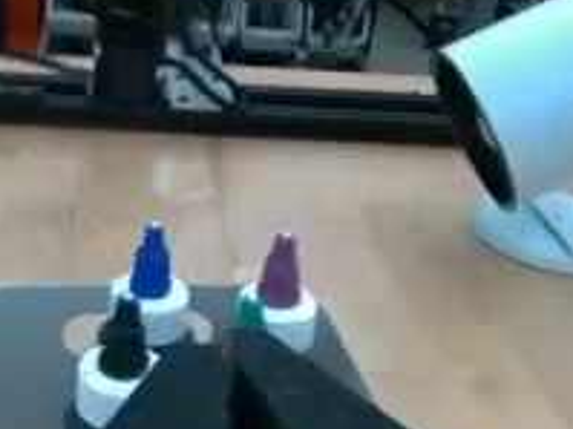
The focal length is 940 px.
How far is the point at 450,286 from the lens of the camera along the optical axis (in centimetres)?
56.1

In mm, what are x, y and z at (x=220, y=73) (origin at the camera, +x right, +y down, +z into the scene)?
(-53, -110, 731)

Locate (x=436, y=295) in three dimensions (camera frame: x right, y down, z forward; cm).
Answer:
(8.1, 4.5, 54.8)

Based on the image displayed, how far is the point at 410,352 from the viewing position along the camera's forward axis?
1.614 ft

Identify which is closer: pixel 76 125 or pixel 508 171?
pixel 508 171

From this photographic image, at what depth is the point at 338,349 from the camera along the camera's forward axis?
334 millimetres

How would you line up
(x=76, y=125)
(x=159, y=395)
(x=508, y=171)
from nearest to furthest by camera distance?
(x=159, y=395)
(x=508, y=171)
(x=76, y=125)

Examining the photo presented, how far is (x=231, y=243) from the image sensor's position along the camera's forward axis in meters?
0.573

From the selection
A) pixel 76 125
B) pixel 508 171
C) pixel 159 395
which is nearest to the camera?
pixel 159 395

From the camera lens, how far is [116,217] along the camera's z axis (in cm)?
58.5

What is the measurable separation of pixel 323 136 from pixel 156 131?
0.427 feet

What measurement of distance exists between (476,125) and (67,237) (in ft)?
0.870

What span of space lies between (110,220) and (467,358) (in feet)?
0.748

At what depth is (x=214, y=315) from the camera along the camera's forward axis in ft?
1.187

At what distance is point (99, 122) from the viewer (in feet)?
2.329

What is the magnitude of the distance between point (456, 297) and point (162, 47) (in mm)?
303

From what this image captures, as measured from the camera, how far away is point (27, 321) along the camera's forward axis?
0.347 m

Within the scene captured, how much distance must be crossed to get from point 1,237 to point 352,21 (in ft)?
6.099

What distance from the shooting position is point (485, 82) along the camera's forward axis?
54.7cm

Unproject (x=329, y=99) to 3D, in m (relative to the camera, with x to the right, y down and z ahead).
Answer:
(0.032, -0.095, 0.787)

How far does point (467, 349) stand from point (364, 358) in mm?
58
